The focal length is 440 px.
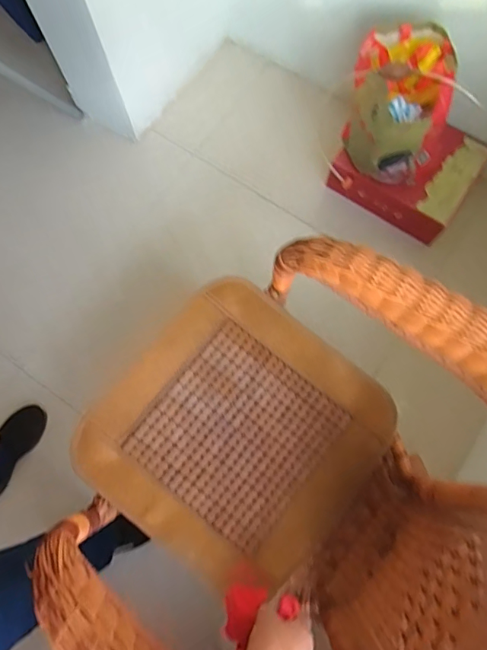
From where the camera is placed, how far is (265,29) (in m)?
1.380

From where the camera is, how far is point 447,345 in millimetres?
569

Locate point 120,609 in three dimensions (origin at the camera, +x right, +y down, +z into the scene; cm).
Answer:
(-14.9, 34.6, 54.1)

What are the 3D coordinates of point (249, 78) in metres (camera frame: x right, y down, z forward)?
(0.020, -0.778, 1.405)

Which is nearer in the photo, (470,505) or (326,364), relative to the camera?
(470,505)

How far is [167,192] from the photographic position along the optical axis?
1.374 metres

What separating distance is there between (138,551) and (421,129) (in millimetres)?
1179

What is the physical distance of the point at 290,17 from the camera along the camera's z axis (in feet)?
4.315

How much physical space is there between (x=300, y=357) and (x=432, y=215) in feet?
2.184

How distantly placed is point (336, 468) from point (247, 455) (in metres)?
0.154

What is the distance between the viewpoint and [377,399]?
78.0 cm

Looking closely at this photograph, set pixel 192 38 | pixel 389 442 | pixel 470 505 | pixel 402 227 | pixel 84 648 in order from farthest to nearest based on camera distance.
pixel 192 38 > pixel 402 227 > pixel 389 442 > pixel 470 505 > pixel 84 648

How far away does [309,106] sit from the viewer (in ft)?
4.382

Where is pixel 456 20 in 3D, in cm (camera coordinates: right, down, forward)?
(48.3, -69.1, 101.1)

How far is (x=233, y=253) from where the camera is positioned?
1414mm

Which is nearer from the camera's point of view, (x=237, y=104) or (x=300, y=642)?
(x=300, y=642)

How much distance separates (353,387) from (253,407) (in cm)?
18.3

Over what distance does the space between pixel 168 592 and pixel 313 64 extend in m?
1.531

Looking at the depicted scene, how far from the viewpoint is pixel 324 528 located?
0.729 m

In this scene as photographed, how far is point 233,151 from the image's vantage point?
53.70 inches

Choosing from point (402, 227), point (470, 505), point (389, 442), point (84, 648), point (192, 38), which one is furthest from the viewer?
point (192, 38)

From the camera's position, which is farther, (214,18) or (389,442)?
(214,18)

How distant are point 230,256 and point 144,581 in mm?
926
